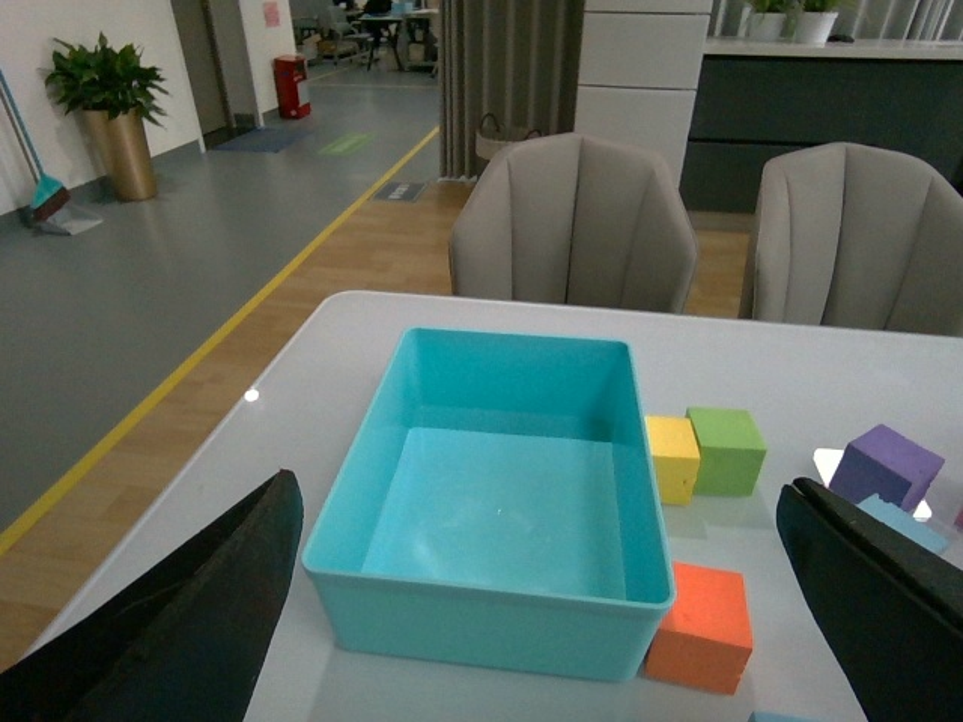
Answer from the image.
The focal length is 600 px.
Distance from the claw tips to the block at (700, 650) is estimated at 36.7 centimetres.
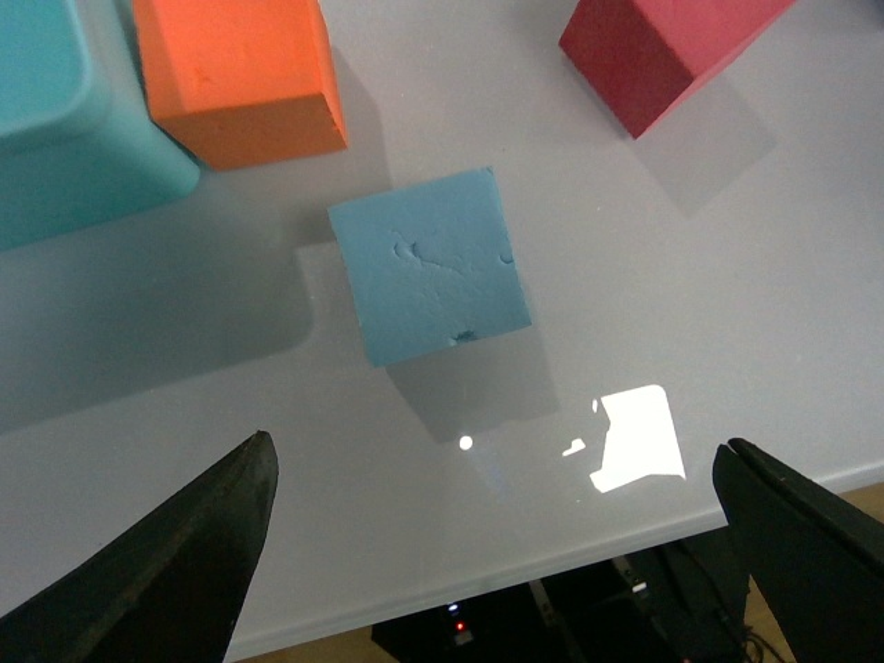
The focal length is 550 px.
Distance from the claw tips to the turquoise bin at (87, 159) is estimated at 16.2 centimetres.
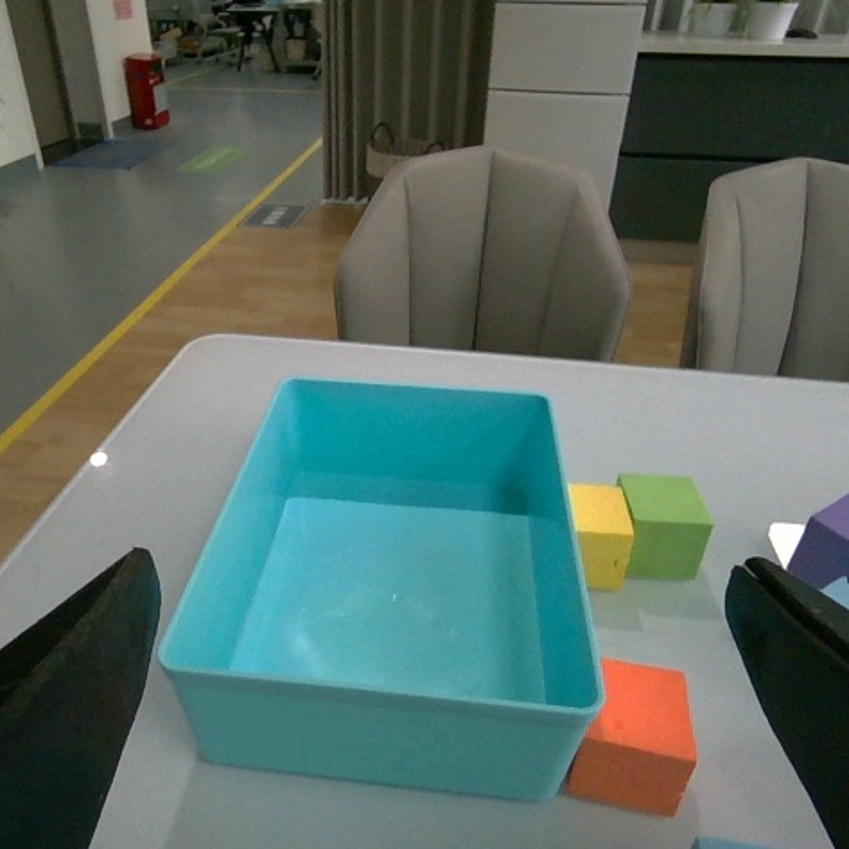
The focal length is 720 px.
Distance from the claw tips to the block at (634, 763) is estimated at 36.7 centimetres.
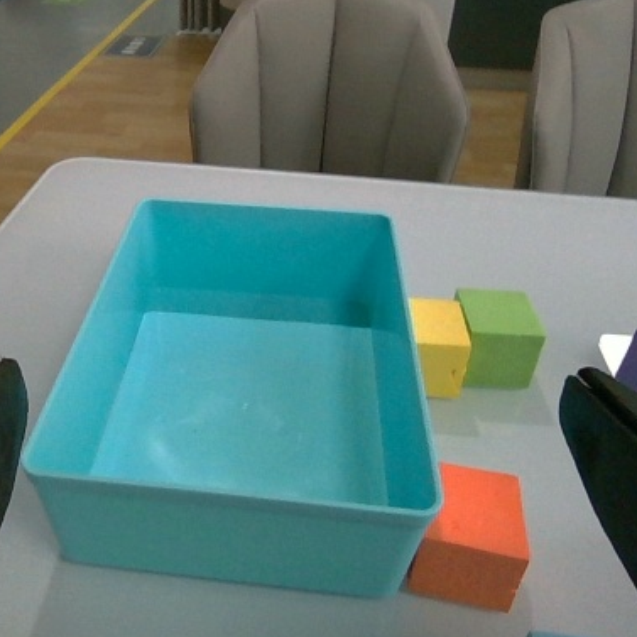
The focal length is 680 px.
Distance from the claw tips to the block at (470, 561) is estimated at 36.7 centimetres.
